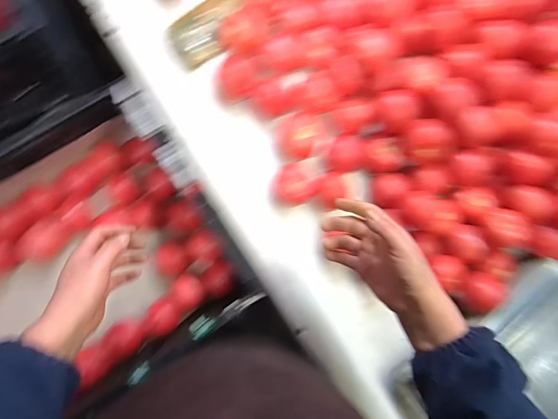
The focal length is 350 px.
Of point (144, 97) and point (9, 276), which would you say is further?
point (9, 276)

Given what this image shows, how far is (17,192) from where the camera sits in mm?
592

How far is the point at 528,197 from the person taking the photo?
0.58 meters

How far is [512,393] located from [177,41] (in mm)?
651

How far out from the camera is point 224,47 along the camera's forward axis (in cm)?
57.9

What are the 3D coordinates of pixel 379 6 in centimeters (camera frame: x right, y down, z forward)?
(16.6, -33.5, 58.1)

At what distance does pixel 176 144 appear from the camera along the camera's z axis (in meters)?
0.54

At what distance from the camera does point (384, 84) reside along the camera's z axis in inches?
21.91

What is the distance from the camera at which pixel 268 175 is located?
0.60 meters

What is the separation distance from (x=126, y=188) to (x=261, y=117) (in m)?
0.28

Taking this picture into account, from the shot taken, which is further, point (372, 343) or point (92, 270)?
point (372, 343)

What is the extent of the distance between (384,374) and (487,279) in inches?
9.07

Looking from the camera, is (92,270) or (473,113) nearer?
(92,270)

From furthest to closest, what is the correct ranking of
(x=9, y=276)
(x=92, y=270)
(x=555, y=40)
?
(x=9, y=276) → (x=555, y=40) → (x=92, y=270)

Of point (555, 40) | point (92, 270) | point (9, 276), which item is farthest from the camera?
point (9, 276)

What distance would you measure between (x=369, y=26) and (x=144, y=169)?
459mm

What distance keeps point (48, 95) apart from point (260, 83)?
0.37 m

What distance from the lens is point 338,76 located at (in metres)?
0.58

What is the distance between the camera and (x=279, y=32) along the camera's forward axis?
1.892 ft

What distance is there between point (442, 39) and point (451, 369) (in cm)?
48.9

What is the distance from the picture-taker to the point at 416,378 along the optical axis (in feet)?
1.29

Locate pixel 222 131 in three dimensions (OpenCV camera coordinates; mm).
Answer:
(-95, -131, 591)

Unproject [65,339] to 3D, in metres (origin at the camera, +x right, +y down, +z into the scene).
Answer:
(-0.218, 0.132, 0.359)
